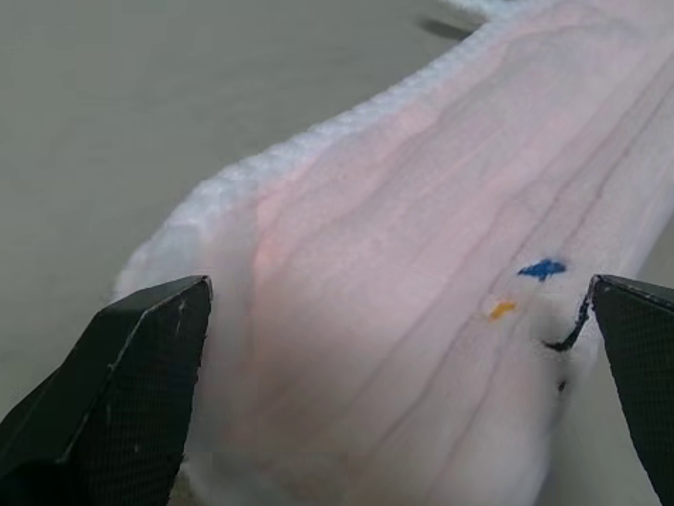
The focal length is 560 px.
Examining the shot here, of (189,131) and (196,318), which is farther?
(189,131)

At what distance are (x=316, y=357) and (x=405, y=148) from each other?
0.073 m

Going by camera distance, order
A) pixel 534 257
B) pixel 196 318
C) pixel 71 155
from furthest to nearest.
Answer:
pixel 71 155
pixel 534 257
pixel 196 318

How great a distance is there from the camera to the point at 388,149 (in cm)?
15.4

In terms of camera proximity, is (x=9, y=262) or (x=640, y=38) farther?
(x=640, y=38)

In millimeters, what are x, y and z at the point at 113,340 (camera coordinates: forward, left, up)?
(70, 28, -11)

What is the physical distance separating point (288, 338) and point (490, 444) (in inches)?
1.67

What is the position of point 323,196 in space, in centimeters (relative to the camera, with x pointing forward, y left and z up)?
(13.5, 0.3, 1.4)

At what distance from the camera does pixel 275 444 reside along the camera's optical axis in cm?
9.7

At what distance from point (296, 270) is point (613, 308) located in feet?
0.204

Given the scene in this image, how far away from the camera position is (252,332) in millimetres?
110

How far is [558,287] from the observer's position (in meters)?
0.124

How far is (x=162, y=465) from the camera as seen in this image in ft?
0.252

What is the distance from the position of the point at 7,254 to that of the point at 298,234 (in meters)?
0.084

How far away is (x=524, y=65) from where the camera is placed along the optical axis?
0.205 m

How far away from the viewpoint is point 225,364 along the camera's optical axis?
0.342 feet

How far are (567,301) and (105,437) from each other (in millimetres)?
97

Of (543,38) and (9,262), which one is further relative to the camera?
(543,38)

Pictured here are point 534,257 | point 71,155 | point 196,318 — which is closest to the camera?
point 196,318

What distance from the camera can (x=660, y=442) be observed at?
0.080 meters

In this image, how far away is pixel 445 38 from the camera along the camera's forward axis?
9.97 inches

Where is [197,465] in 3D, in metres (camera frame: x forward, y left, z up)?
(0.094, 0.023, -0.036)

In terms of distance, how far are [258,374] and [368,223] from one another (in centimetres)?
4.6
